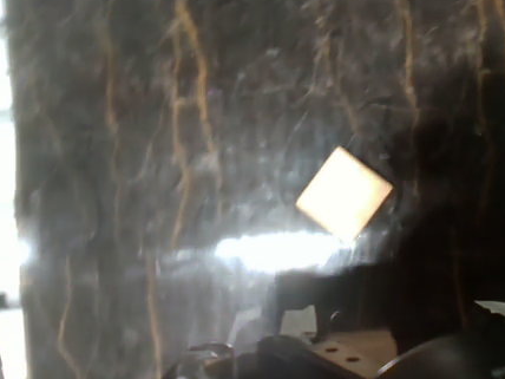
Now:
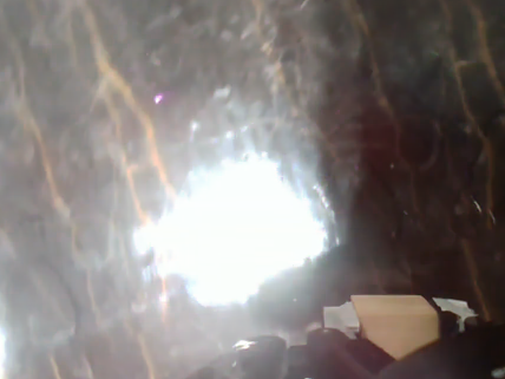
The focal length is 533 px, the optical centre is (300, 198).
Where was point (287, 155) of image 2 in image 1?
[313, 119]
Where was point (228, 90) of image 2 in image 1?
[277, 51]
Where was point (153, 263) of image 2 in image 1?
[177, 190]
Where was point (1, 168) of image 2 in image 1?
[70, 77]
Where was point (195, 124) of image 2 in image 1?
[242, 75]
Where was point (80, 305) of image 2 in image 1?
[107, 209]
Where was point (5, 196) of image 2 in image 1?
[67, 102]
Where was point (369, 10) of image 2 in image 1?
[414, 9]
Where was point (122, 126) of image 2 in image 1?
[179, 64]
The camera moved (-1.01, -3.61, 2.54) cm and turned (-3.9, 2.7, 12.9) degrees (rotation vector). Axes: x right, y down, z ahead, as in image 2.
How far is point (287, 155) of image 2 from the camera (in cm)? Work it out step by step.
Match in image 1: (313, 119)
Lens distortion: small
With the camera's turn undone = (313, 119) rotated by (3.9, -2.7, -12.9) degrees = (266, 84)
Shift in y = 84 - 155 = -71 px
Pixels from centre = 84 - 198 = -114 px
Depth = (focal length × move down - pixels from centre × move ahead) / shift = (533 × (-3.61) - (-114) × 2.54) / (-71) = (-1924.13 - (-289.56)) / (-71) = -1634.57 / (-71) = 23.0 cm
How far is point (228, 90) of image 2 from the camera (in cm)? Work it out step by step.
Match in image 1: (277, 51)
Lens distortion: small
With the camera's turn undone = (277, 51) rotated by (3.9, -2.7, -12.9) degrees = (214, 23)
Shift in y = 23 - 90 = -67 px
Pixels from centre = 23 - 198 = -175 px
Depth = (focal length × move down - pixels from centre × move ahead) / shift = (533 × (-3.61) - (-175) × 2.54) / (-67) = (-1924.13 - (-444.5)) / (-67) = -1479.63 / (-67) = 22.1 cm
